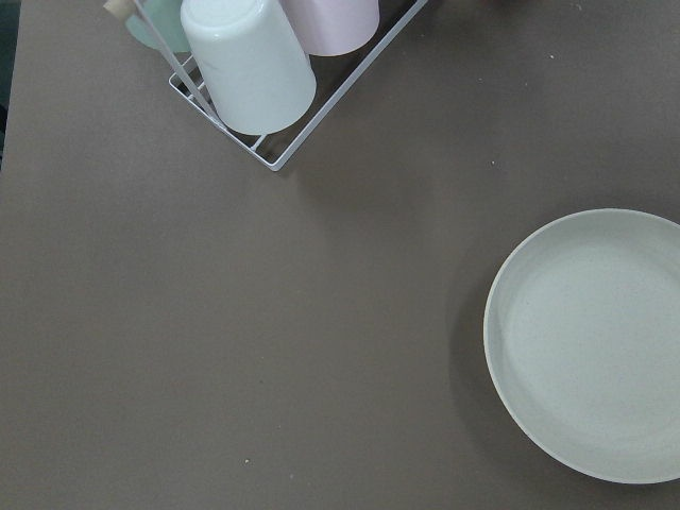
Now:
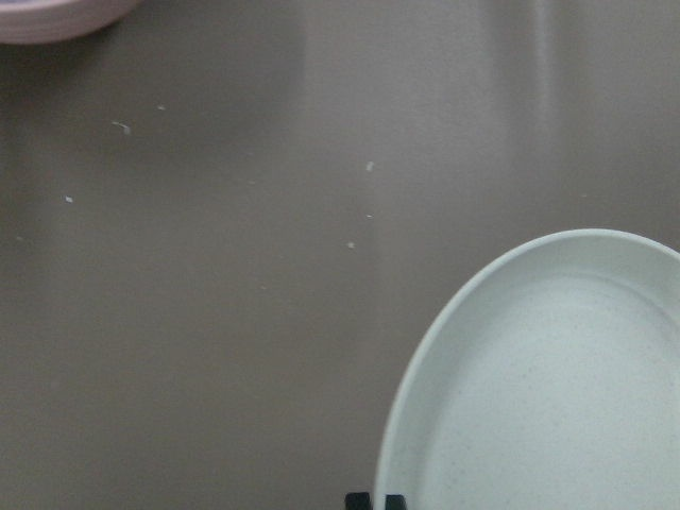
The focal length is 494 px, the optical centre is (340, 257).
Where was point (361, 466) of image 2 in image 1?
out of view
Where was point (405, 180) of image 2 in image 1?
out of view
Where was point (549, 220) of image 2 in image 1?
out of view
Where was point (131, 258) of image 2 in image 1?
[581, 91]
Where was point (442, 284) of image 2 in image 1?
out of view
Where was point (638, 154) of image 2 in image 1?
out of view
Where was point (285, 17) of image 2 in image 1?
out of view
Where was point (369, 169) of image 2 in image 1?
out of view
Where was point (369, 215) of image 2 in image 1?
out of view
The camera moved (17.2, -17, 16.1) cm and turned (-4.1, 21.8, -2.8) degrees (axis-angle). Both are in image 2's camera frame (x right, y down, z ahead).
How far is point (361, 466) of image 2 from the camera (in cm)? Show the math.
Match in image 1: out of view, so can't triangulate
Depth ~ 33.1 cm
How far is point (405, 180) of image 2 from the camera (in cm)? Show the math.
Match in image 1: out of view, so can't triangulate
Depth ~ 36.3 cm
